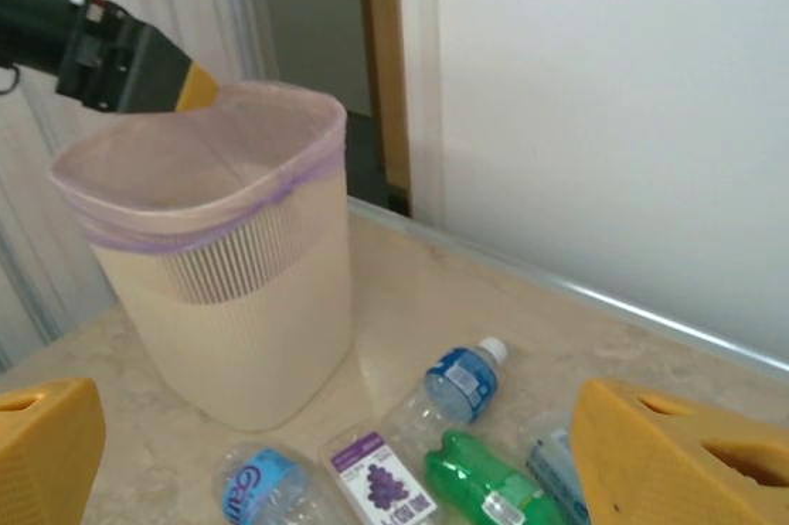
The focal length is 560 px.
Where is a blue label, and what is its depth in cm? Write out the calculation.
Position in the image: (463, 367)
Edges: (446, 354), (488, 402)
Apparent size = √((488 - 446)² + (402 - 354)²) = 64 px
Actual size ≈ 6.0 cm
Distance from the camera = focal length · actual size / apparent size = 560 · 6.0 / 64 = 52.5 cm
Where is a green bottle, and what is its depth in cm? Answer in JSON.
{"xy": [507, 505], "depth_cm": 44.1}
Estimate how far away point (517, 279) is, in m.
0.750
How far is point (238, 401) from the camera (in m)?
0.570
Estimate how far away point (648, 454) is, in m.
0.073
